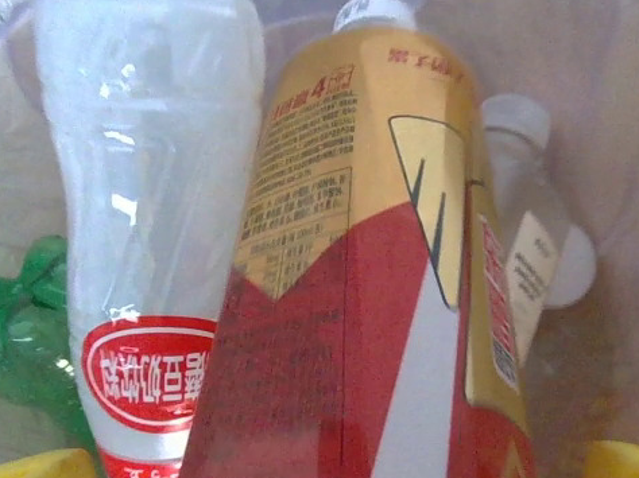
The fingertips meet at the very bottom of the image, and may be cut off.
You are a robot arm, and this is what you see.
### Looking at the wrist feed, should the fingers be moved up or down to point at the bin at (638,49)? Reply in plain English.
Up, in the camera frame.

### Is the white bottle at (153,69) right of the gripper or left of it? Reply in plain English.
Left, I think.

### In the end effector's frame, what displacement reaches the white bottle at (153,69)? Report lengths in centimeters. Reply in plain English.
Go 4.3 centimetres left, 6.3 centimetres up and 6.2 centimetres forward.

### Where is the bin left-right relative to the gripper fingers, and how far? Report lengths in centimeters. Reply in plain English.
Probably 8.5 centimetres right.

